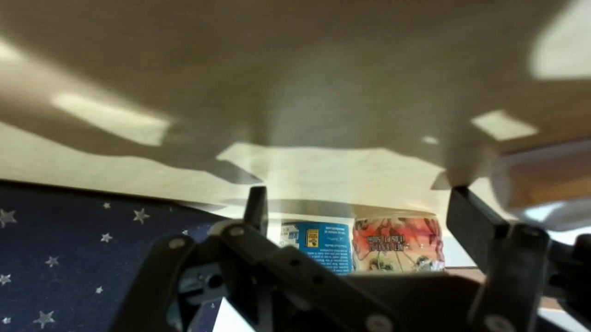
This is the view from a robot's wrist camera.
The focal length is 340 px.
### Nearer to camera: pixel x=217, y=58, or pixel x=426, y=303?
Pixel x=217, y=58.

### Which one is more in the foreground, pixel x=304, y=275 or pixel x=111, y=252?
Pixel x=304, y=275.

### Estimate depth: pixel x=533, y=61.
6.2 centimeters.

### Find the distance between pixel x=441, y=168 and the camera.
13.2 centimeters.

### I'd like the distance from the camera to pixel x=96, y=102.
8.1 centimeters.

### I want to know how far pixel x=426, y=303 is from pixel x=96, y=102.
9.5 centimeters.

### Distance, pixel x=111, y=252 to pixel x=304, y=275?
15.0 centimeters.

